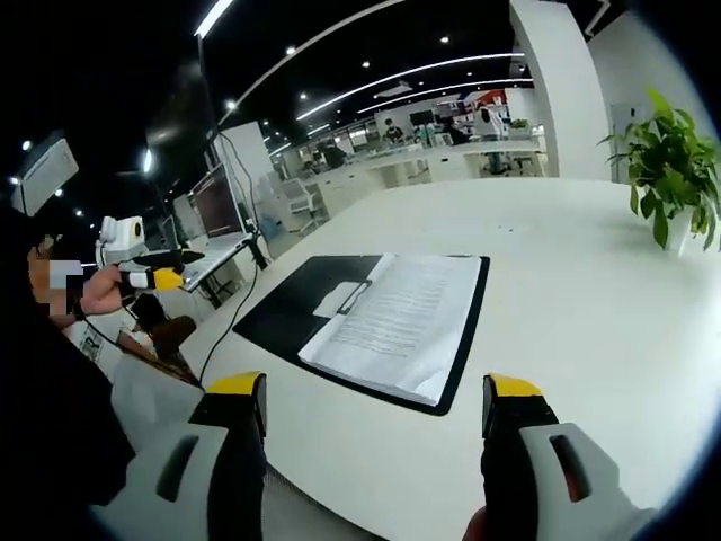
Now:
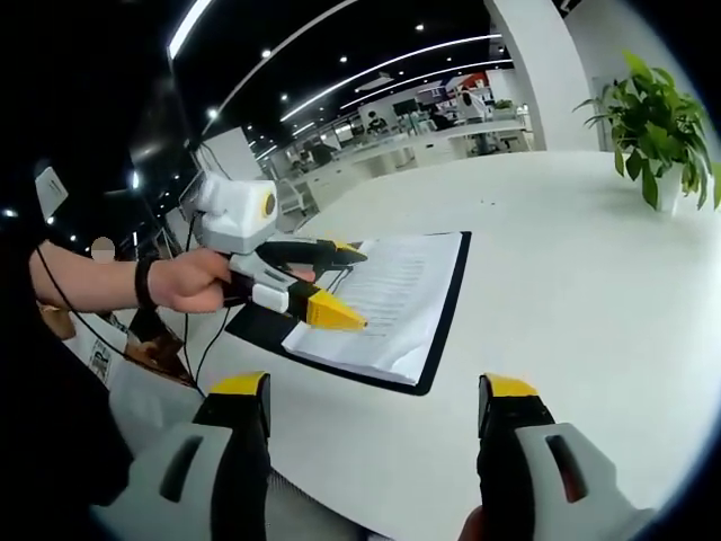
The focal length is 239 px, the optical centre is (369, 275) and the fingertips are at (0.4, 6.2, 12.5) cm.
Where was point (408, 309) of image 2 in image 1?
[429, 331]
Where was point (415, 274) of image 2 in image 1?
[435, 296]
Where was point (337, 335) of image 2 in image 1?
[357, 351]
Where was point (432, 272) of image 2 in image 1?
[452, 295]
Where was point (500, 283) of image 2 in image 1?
[517, 312]
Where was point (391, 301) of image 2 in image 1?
[412, 322]
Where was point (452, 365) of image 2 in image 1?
[471, 387]
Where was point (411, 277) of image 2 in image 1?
[432, 299]
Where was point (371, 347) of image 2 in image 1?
[393, 367]
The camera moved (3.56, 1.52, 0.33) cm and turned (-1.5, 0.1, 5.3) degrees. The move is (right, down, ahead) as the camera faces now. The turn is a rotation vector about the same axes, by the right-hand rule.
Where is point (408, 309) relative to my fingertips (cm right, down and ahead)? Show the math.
Match in image 1: (429, 331)
Lens distortion: too large to triangulate
Estimated depth ≈ 30.3 cm
Right of the camera = (x − centre x) × depth / focal length = (408 − 369) × 30.3 / 239 = 4.9 cm
Down from the camera = (y − centre y) × depth / focal length = (309 − 275) × 30.3 / 239 = 4.3 cm
From the fingertips = (right, down, depth) − fingertips = (4.9, 4.3, 30.3) − (0.4, 6.2, 12.5) = (4.5, -1.9, 17.8) cm
Would the fingertips close on that exact spot? no
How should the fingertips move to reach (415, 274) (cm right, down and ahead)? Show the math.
Match in image 1: (435, 296)
Lens distortion: too large to triangulate
Estimated depth ≈ 36.4 cm
Right of the camera = (x − centre x) × depth / focal length = (415 − 369) × 36.4 / 239 = 7.0 cm
Down from the camera = (y − centre y) × depth / focal length = (274 − 275) × 36.4 / 239 = -0.2 cm
From the fingertips = (right, down, depth) − fingertips = (7.0, -0.2, 36.4) − (0.4, 6.2, 12.5) = (6.6, -6.4, 23.9) cm
Would the fingertips close on that exact spot? no
